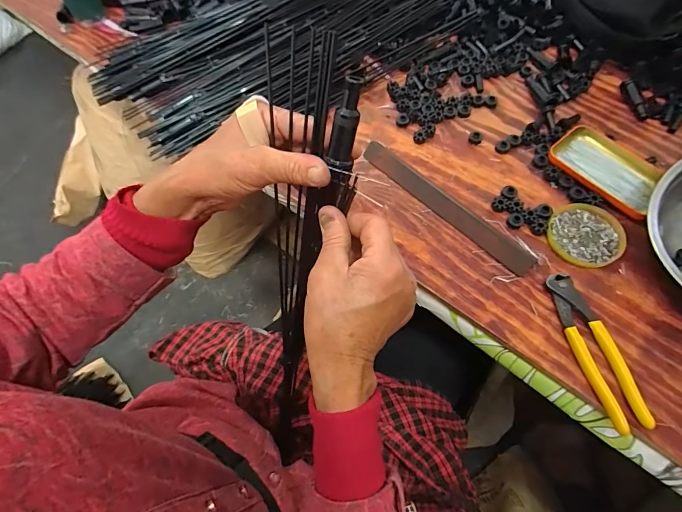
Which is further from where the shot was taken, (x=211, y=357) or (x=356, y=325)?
(x=211, y=357)

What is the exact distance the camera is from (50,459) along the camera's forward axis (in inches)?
7.67

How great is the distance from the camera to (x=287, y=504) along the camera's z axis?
404 millimetres

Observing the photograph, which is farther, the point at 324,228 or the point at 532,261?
the point at 532,261

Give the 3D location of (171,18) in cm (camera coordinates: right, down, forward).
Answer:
(-32.5, -45.5, 73.3)

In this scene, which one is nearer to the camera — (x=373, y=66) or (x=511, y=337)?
(x=511, y=337)

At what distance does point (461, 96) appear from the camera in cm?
59.3

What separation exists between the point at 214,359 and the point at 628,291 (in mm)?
532

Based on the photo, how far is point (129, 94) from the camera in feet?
2.099

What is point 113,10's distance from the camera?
0.787 meters

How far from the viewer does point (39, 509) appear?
0.182 m

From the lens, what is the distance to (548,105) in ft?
1.860

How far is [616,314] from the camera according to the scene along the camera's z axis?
428 mm

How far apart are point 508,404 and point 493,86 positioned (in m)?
0.821

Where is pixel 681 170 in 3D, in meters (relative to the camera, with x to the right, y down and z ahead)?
(0.395, -0.099, 0.443)

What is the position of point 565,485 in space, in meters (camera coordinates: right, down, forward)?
(0.556, 0.568, 0.945)

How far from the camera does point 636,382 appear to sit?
1.307 ft

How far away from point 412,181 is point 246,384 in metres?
0.358

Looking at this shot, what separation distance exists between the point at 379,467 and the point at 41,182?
6.911 ft

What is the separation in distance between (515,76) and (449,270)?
374 millimetres

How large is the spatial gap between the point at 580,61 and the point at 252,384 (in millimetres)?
714

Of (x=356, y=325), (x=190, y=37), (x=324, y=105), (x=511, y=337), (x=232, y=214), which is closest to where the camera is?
(x=356, y=325)

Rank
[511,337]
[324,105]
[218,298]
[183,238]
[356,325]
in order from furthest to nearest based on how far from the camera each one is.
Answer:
[218,298] > [511,337] > [183,238] > [324,105] > [356,325]
